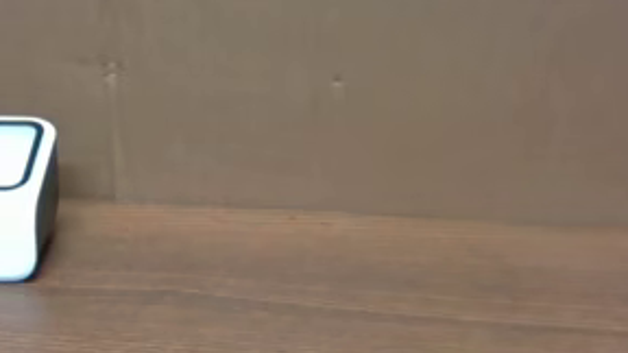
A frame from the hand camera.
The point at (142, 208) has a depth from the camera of 0.623 metres.
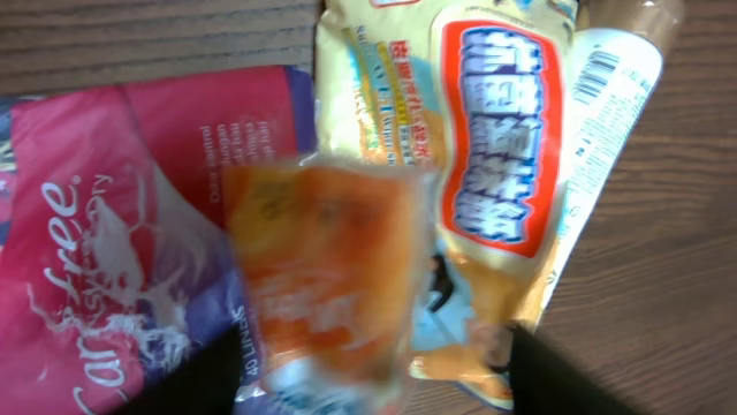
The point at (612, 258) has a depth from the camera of 0.252 metres.
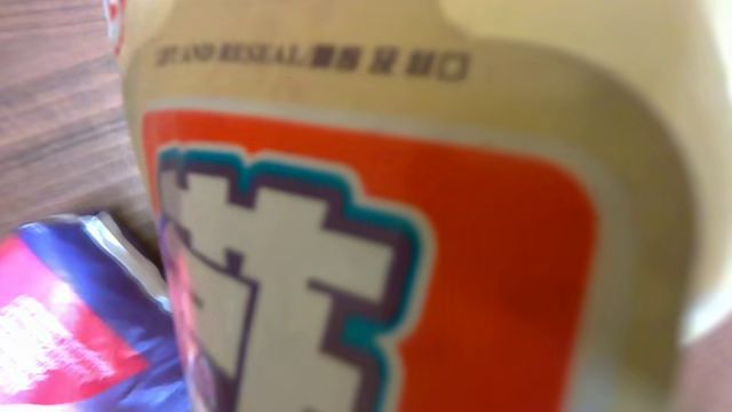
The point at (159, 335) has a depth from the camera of 0.145 metres.
